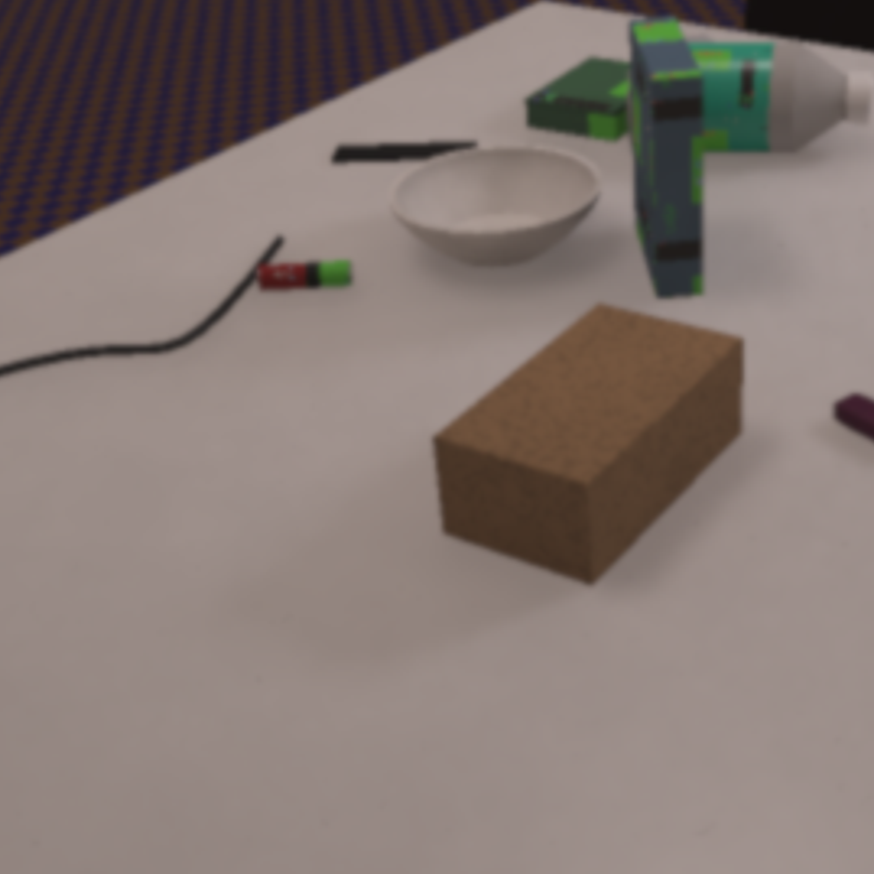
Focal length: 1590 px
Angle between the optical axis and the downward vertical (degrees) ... 58°
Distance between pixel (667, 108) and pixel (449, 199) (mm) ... 182 millimetres
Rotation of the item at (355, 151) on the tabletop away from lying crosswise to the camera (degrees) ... 8°
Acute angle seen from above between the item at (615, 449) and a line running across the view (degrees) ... 54°
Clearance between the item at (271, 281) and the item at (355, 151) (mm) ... 162 millimetres
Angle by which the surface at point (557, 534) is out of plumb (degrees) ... 0°
